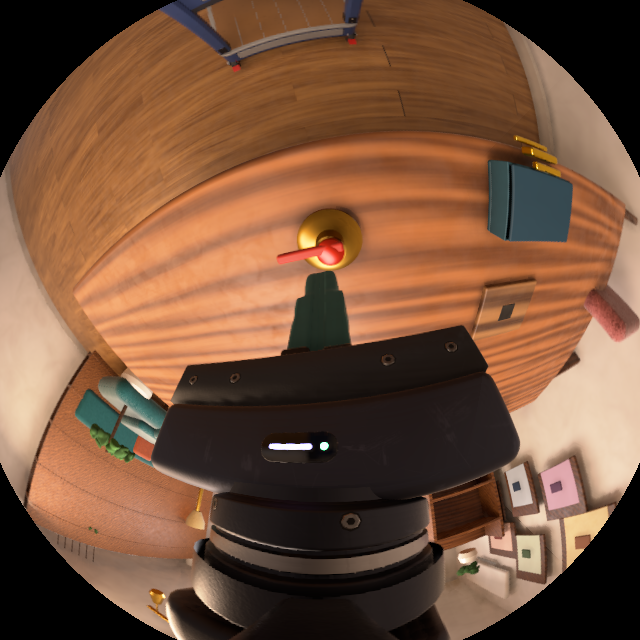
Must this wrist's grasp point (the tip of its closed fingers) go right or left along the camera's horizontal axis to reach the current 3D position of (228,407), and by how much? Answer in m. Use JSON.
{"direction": "left", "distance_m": 0.031}

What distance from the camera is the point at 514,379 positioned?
0.451m

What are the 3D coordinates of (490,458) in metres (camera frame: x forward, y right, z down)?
(0.028, 0.037, 0.030)

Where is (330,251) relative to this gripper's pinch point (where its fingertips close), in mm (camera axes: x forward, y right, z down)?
(46, 8, -40)

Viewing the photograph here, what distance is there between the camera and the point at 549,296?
0.260 m

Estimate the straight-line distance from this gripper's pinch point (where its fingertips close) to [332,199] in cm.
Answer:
12.1

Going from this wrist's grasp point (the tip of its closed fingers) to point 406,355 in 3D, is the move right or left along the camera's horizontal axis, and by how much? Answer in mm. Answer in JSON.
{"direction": "right", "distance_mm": 23}

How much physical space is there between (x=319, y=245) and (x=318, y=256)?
0.038 ft

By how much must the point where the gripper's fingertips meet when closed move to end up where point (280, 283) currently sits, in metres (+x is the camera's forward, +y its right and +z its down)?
(0.126, -0.055, -0.023)

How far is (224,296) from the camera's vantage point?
290 millimetres

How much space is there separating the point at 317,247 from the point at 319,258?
0.013 metres

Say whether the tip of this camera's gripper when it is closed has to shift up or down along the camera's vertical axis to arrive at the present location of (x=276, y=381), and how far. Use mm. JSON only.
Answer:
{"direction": "down", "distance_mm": 45}

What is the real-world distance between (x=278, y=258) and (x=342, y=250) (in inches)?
2.51

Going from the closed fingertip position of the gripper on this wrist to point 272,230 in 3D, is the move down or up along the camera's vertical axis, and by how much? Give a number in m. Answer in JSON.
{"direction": "up", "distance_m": 0.080}

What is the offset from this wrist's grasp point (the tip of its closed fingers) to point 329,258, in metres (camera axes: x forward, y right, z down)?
(0.050, 0.007, -0.034)

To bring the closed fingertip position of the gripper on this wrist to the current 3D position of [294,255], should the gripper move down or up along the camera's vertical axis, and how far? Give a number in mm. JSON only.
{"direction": "up", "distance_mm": 37}

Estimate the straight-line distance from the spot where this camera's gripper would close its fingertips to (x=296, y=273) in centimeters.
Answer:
12.5

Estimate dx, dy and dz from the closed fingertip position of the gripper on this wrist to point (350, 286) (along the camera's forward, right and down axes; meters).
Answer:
(0.127, 0.038, -0.019)

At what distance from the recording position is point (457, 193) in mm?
186

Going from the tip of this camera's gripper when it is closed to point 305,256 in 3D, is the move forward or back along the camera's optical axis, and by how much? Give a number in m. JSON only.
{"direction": "forward", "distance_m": 0.050}
